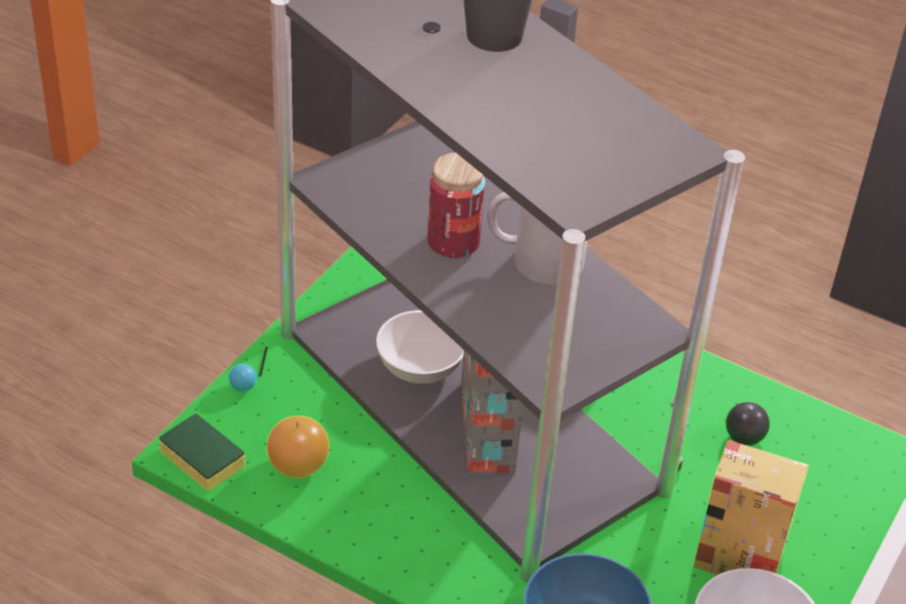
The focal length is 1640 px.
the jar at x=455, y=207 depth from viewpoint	188 centimeters
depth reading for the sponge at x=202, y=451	202 centimeters
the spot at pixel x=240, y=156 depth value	359 centimeters
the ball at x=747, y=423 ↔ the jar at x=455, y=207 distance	49 centimeters
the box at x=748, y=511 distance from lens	186 centimeters
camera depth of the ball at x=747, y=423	207 centimeters
